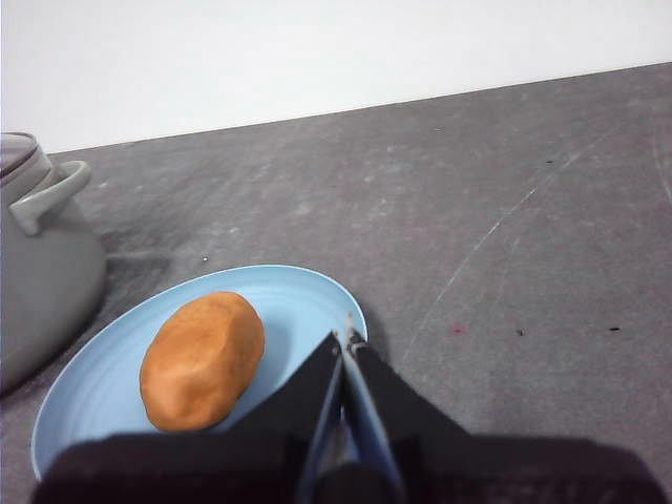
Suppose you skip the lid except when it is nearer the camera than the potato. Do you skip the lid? Yes
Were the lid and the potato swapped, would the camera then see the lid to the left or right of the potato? Right
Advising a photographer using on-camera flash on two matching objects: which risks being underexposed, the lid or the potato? The lid
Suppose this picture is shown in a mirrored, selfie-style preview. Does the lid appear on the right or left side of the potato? Right
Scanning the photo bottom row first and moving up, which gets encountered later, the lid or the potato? The lid
